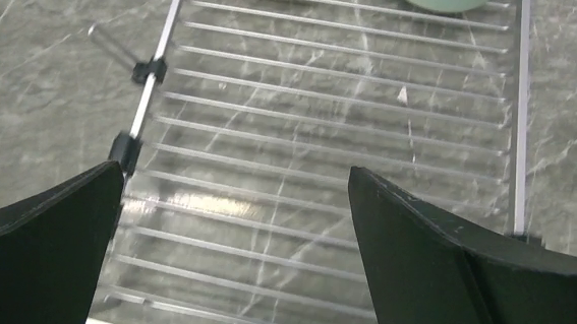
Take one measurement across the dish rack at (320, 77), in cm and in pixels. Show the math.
Physical span ≈ 30.9 cm
Edges: (133, 120), (526, 125)
Span in pixels = √((526 − 133)² + (125 − 120)²) = 393 px
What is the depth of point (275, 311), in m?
0.337
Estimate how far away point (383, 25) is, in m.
0.408
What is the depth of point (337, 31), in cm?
40.8
